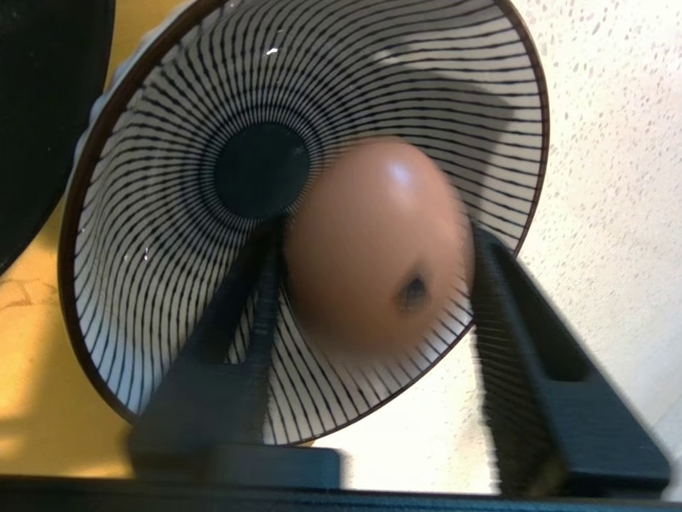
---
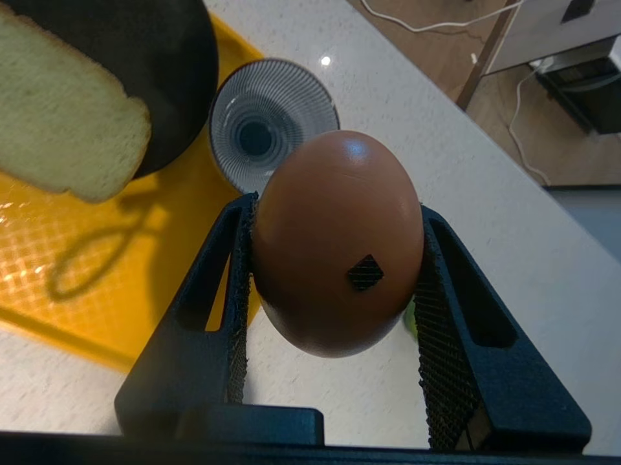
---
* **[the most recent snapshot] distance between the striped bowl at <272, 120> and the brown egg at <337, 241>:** 0.291m
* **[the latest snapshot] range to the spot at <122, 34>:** 0.303m
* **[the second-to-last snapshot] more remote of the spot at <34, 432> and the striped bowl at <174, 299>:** the spot at <34, 432>
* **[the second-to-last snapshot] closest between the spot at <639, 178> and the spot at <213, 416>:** the spot at <213, 416>
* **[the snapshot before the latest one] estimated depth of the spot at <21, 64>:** 0.082m
